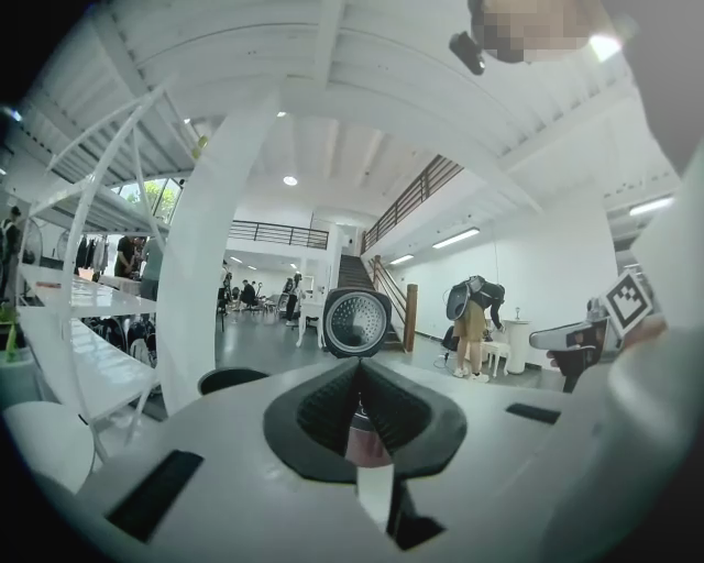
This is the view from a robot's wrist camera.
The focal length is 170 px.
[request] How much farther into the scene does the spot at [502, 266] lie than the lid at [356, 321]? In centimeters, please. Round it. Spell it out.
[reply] One hundred seventy-five centimetres.
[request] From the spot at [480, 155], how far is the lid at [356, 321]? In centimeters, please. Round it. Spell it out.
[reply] One hundred ninety-eight centimetres.
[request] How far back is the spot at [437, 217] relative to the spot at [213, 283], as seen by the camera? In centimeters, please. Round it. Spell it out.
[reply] One hundred eighty-nine centimetres.
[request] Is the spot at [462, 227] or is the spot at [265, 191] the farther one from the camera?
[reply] The spot at [265, 191].
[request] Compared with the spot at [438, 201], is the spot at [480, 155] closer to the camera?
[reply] Yes.
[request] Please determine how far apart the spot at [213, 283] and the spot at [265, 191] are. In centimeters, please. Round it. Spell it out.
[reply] Six hundred thirty-nine centimetres.
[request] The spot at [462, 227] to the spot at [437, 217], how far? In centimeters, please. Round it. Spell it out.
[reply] Eighty-seven centimetres.
